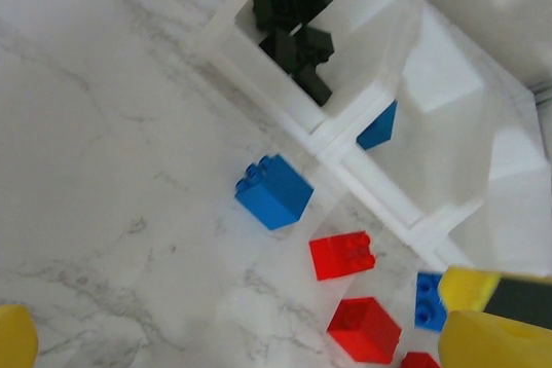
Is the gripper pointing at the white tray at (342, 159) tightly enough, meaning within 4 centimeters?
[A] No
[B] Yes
[A]
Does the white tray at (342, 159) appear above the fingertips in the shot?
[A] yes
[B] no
[A]
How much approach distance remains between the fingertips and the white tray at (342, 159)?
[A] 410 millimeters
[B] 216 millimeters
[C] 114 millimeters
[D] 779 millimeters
[B]
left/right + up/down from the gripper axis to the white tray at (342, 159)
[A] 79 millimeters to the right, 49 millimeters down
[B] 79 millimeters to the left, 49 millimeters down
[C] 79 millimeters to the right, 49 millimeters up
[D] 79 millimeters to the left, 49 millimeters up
[A]
